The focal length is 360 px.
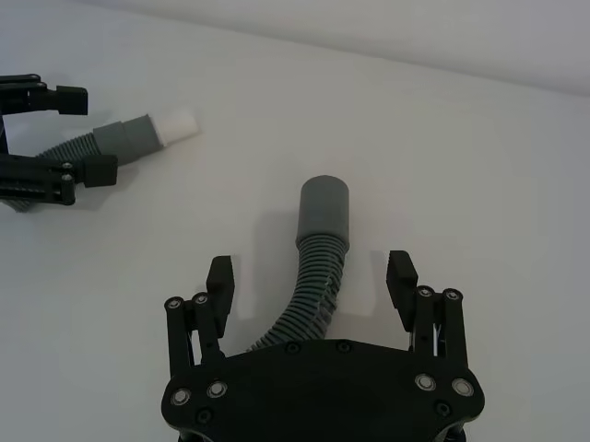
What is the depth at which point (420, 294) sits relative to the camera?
15.0 centimetres

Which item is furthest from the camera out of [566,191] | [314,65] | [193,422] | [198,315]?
[314,65]

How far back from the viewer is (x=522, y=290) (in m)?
0.174

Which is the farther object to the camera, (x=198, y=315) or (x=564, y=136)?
(x=564, y=136)

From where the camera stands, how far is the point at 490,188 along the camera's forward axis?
0.208 m

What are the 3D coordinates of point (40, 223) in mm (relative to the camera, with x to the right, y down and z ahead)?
(-151, 1, 210)

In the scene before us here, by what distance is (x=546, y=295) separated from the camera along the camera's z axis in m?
0.172

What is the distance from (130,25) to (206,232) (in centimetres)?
25.5

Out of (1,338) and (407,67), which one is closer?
(1,338)

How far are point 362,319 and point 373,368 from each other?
0.216 feet

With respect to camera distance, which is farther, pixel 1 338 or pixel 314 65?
pixel 314 65

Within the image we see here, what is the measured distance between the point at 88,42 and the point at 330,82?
22.4cm

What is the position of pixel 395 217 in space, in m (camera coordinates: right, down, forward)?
(0.054, -0.002, 0.200)

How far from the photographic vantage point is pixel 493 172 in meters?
0.214

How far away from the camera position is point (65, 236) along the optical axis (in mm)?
204

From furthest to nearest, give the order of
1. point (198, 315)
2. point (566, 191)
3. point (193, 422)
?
point (566, 191) → point (198, 315) → point (193, 422)

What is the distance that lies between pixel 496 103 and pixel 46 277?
11.80 inches

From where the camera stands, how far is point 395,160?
0.223 m

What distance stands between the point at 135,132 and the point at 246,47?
136 millimetres

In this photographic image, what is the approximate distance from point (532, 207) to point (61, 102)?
0.921 feet

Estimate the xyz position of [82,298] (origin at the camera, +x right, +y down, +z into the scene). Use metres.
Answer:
(-0.109, 0.040, 0.183)

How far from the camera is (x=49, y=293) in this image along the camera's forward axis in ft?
0.608

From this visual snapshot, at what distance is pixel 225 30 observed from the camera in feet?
1.066
